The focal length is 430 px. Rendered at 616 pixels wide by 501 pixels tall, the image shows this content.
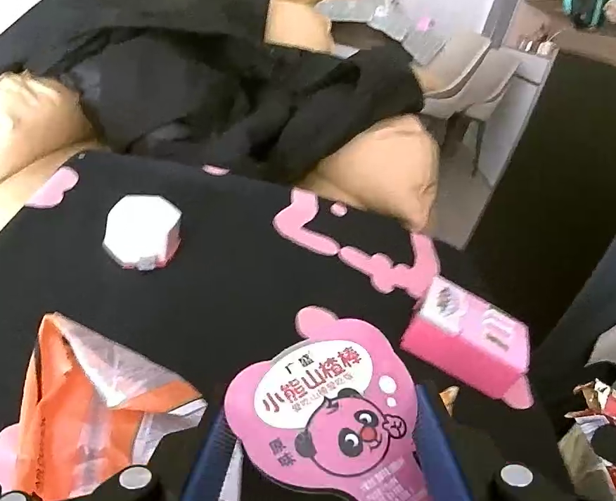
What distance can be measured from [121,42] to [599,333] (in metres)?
0.801

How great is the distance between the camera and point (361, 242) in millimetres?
509

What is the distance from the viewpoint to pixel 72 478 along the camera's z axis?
16.6 cm

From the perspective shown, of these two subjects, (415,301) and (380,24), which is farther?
(380,24)

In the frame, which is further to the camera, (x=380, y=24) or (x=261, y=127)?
(x=380, y=24)

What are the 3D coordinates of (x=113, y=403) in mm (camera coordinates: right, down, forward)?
(-103, 78, 200)

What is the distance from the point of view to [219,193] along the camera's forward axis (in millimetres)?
480

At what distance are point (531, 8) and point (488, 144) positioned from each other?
1421mm

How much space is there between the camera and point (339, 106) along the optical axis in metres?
0.581

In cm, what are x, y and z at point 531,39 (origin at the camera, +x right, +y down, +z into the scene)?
(182.9, -180.8, 295.0)

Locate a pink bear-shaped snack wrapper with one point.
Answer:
(327,427)

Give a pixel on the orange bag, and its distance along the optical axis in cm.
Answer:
[95, 406], 19.6 cm

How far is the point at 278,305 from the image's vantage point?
14.53 inches

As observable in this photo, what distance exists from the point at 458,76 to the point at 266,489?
224.5 centimetres

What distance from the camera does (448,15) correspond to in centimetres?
372.1

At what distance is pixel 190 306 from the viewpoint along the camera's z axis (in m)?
0.335

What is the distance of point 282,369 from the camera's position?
112mm

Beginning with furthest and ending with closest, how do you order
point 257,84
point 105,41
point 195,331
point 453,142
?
1. point 453,142
2. point 257,84
3. point 105,41
4. point 195,331

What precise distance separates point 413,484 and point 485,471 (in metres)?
0.027
